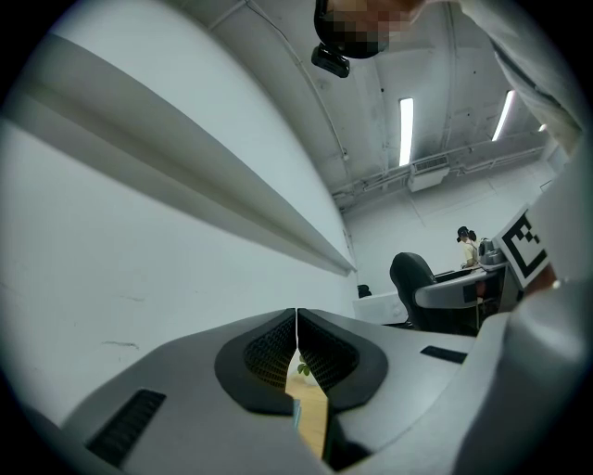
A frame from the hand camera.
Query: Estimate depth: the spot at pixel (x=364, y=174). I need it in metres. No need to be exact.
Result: It's 2.78 metres away.
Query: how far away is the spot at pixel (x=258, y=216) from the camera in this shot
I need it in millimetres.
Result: It's 684 millimetres away.
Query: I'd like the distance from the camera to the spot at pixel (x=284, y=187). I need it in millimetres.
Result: 664 millimetres from the camera.
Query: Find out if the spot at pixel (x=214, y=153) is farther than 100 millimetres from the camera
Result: yes
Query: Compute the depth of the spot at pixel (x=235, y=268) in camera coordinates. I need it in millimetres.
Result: Approximately 465 millimetres.
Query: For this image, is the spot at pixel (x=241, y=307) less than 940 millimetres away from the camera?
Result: yes
